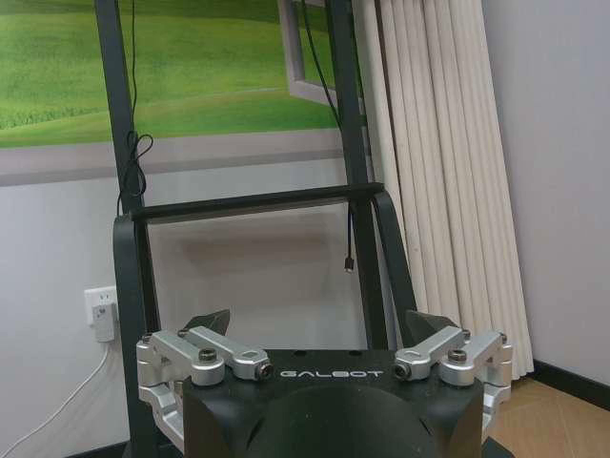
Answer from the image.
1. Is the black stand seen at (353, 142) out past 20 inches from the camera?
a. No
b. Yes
b
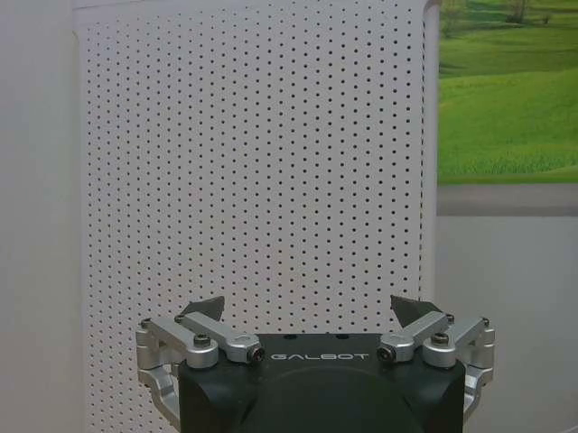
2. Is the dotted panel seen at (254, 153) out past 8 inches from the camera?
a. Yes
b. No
a
